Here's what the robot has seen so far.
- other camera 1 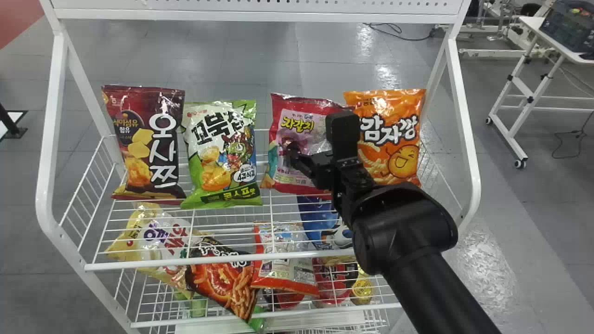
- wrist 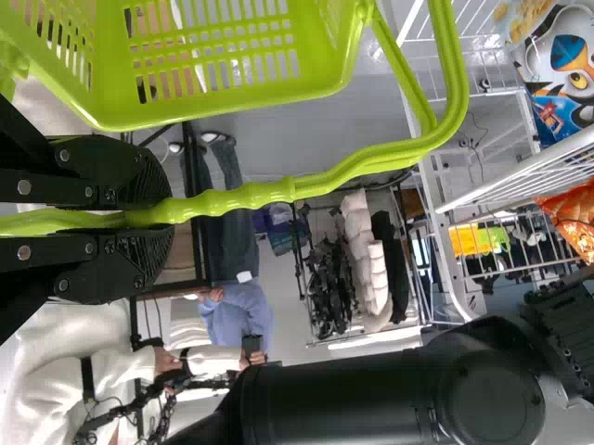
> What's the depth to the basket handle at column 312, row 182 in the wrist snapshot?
About 8.0 inches
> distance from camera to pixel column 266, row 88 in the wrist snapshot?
About 13.7 inches
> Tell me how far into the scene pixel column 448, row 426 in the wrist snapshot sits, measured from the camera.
About 10.0 inches
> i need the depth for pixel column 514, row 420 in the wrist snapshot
About 9.9 inches
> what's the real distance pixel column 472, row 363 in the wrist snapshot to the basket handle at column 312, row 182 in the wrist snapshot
About 7.1 inches
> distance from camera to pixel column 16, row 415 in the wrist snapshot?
About 35.8 inches
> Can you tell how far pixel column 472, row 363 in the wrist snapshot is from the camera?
About 10.2 inches
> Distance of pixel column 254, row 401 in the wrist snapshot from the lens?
About 11.7 inches
